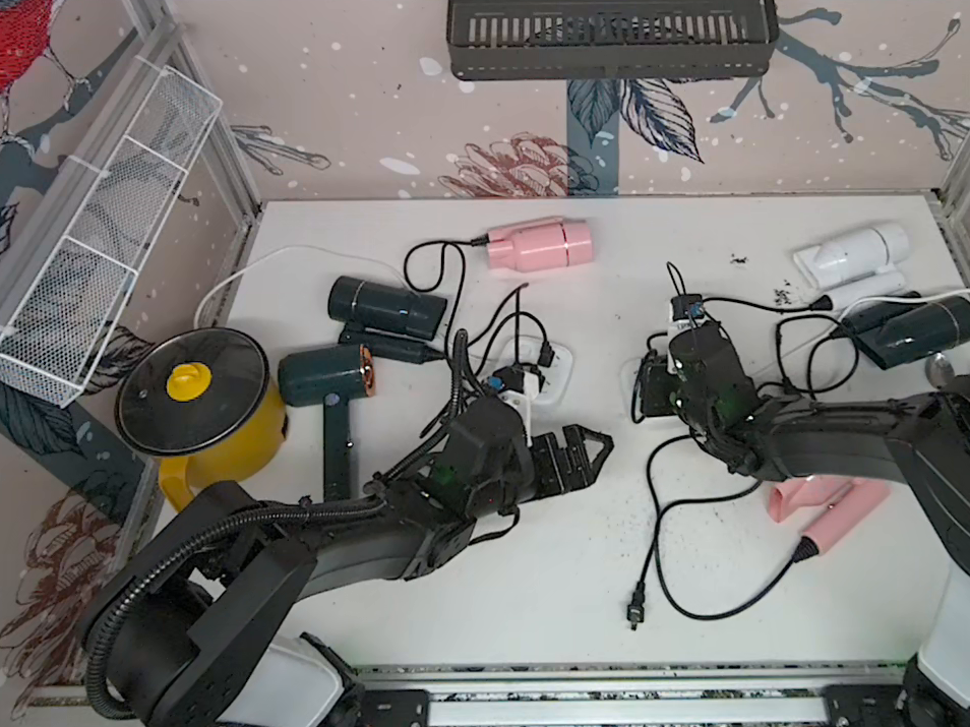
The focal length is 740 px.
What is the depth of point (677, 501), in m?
0.897
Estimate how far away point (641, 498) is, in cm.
90.5
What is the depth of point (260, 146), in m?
1.193
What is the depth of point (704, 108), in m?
1.153
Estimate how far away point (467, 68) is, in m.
0.926
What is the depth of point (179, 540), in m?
0.439
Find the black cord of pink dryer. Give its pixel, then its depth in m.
(477, 242), 1.144 m
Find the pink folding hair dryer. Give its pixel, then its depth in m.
(542, 243), 1.098 m
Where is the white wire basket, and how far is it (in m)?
(53, 343), 0.734 m
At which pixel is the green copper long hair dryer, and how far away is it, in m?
(331, 376), 0.944 m
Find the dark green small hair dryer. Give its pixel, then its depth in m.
(397, 325), 1.036 m
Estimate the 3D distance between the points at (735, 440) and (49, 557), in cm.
74.5
